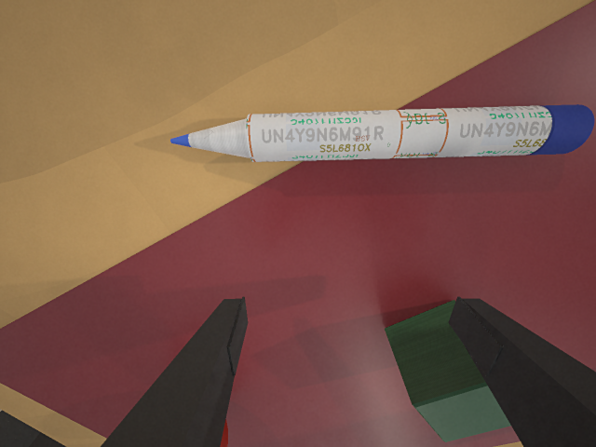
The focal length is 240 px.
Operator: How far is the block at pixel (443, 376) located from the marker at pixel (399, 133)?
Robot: Roughly 111 mm.
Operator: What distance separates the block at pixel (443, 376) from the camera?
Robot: Roughly 111 mm.
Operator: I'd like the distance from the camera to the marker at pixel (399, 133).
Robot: Roughly 80 mm.
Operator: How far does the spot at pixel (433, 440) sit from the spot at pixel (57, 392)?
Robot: Roughly 318 mm.
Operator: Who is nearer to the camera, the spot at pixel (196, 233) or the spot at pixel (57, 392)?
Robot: The spot at pixel (196, 233).
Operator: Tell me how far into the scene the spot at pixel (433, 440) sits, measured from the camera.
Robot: Roughly 215 mm.
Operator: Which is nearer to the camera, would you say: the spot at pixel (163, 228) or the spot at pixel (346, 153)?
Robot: The spot at pixel (346, 153).
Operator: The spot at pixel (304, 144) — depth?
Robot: Roughly 82 mm.
